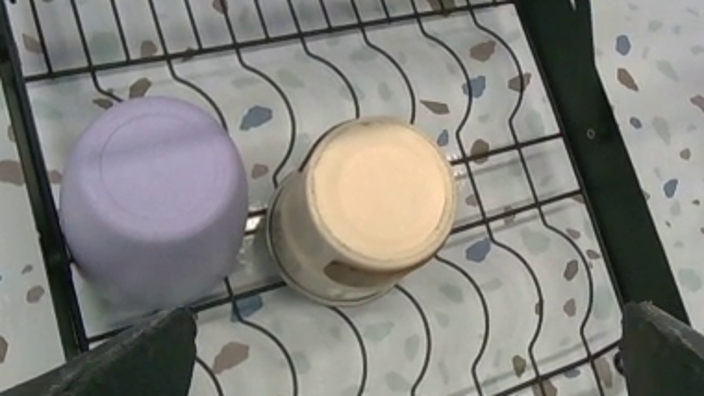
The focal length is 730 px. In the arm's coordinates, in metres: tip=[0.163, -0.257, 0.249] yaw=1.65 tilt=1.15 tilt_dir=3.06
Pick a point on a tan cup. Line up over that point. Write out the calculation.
Tan cup: pixel (360, 215)
Spot straight below the gripper: (269, 375)
Gap right in the picture ≈ 0.019 m
Gap up in the picture ≈ 0.058 m
Picture right, in the arm's axes = (cos(yaw), sin(yaw)) = (cos(1.65), sin(1.65)) = (-0.079, 0.997)
Picture up, in the arm's axes = (-sin(yaw), cos(yaw)) = (-0.997, -0.079)
Move = gap right × picture right + gap up × picture up = 0.019 × (-0.079, 0.997) + 0.058 × (-0.997, -0.079) = (-0.059, 0.014) m
New position = tip + move = (0.163, -0.257) + (-0.059, 0.014) = (0.104, -0.243) m
Length of the move = √((-0.059)² + 0.014²) = 0.061 m
Lined up before moving (within 0.02 m)? 0.061 ≥ 0.02, so no
